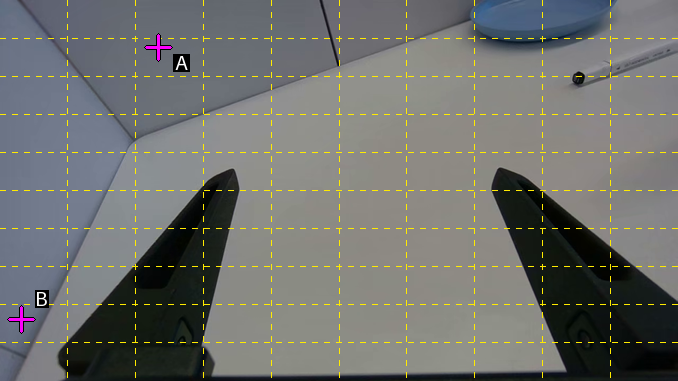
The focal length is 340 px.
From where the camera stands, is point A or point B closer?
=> Point B.
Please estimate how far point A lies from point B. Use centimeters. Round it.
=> 42 cm.
